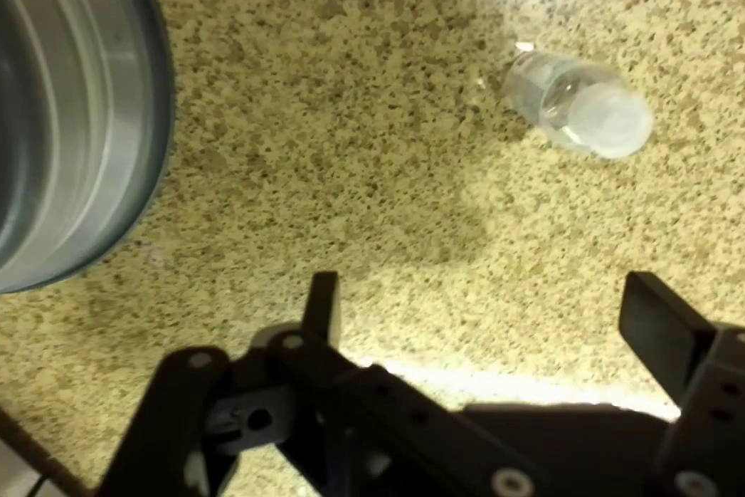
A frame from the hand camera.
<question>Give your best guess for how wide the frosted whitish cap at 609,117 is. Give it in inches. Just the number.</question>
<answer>1.1</answer>
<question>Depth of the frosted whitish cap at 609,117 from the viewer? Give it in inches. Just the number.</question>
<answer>6.9</answer>
